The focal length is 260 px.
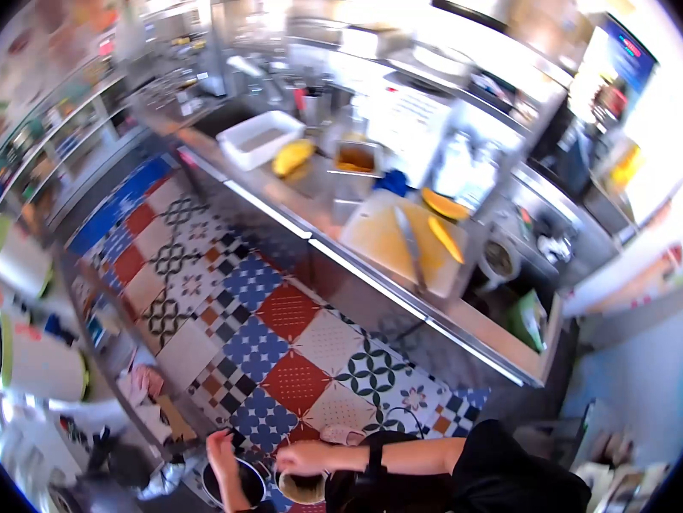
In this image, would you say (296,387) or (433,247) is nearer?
(433,247)

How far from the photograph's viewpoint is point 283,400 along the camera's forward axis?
1298 mm

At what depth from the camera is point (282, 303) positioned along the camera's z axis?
1567mm

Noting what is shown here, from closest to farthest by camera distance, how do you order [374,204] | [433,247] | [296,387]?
[433,247] → [374,204] → [296,387]

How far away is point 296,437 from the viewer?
1205 millimetres

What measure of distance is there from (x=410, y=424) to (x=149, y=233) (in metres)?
2.39

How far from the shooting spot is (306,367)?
4.585 ft

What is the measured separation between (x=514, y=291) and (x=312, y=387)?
1.16 m

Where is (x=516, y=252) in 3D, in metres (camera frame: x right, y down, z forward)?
(0.724, -0.010, 0.907)

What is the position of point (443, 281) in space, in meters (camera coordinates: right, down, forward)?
(0.320, 0.080, 0.778)

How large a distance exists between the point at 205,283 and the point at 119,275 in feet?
2.97

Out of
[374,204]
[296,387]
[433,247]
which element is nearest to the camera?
[433,247]

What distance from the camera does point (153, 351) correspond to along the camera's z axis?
4.151 ft

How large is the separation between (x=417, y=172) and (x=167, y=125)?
186.8cm

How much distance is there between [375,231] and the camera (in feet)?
2.86

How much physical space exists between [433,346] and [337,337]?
0.57 metres

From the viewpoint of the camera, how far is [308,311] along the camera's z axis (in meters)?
1.56

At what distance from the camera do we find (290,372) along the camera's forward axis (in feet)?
4.53

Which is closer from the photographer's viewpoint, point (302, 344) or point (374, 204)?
point (374, 204)

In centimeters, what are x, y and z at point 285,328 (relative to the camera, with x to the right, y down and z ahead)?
(-32.8, 42.7, 149.2)

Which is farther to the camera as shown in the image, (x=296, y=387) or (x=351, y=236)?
(x=296, y=387)

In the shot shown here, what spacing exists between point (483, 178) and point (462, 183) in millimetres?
101

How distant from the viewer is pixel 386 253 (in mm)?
823
